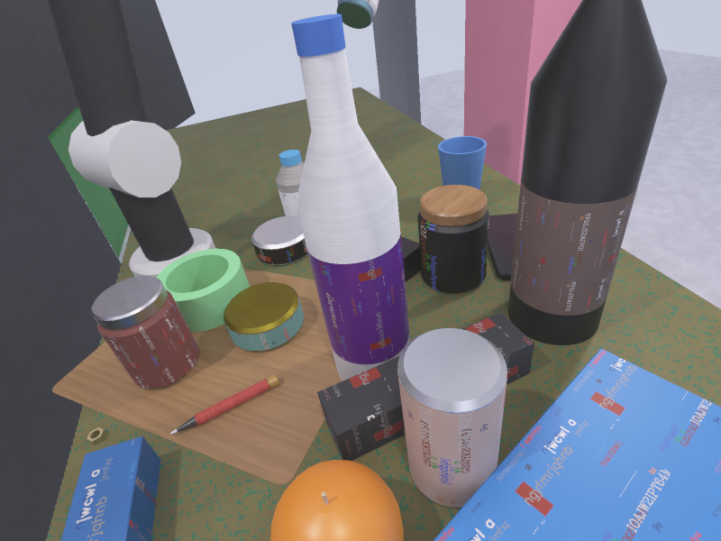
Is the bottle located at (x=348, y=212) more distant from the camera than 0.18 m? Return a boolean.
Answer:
True
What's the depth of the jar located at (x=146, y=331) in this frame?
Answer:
Its depth is about 0.390 m.
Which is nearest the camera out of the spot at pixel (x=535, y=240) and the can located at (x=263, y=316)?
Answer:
The spot at pixel (x=535, y=240) is the nearer one.
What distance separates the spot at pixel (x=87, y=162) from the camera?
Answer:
I'd say 0.489 m.
